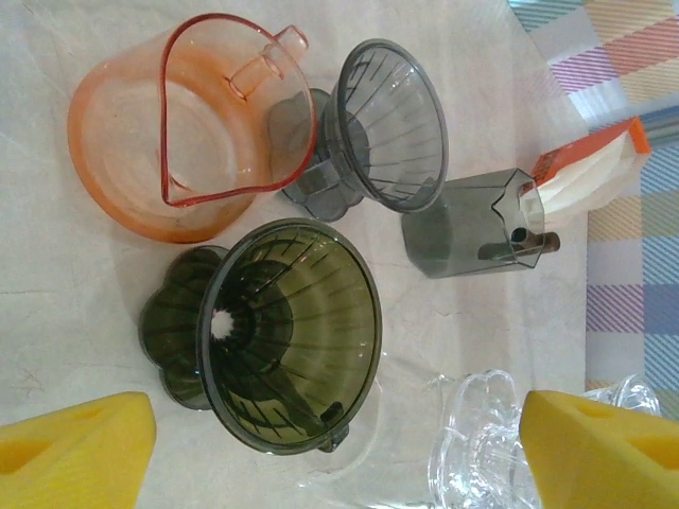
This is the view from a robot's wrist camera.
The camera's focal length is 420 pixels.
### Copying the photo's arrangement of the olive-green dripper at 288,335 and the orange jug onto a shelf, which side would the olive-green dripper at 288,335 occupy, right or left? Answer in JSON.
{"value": "right"}

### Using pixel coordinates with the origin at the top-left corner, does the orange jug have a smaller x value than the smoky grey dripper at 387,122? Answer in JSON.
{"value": "yes"}

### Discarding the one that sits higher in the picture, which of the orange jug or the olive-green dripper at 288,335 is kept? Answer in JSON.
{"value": "the olive-green dripper"}

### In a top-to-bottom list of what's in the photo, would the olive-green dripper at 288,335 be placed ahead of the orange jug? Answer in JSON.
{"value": "no"}

